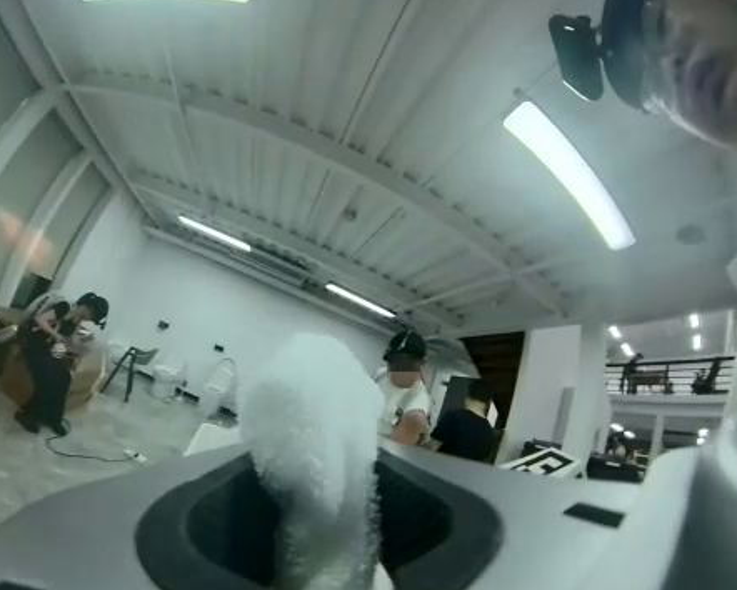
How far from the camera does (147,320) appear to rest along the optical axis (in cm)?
327.1

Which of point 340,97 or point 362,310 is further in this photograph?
point 362,310

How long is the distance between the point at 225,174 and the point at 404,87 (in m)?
2.078

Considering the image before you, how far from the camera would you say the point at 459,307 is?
378.2 cm

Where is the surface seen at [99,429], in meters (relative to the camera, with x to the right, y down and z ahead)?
(-2.337, 1.198, 1.245)

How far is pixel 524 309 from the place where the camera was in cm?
299.6

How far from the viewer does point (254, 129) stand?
60.21 inches

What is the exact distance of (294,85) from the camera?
1.379m

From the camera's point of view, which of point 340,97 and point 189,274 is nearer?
point 340,97

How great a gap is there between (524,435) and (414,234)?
110.66 inches

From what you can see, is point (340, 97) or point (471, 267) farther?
point (471, 267)

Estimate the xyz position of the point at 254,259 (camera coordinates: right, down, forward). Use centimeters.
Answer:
(-188.9, -63.0, 389.7)

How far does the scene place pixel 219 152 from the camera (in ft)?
6.717

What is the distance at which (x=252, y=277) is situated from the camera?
4.242m

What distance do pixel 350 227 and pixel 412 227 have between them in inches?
27.33

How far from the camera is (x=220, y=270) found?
4.015 m

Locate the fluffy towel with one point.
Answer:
(319,520)

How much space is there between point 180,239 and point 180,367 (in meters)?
2.271
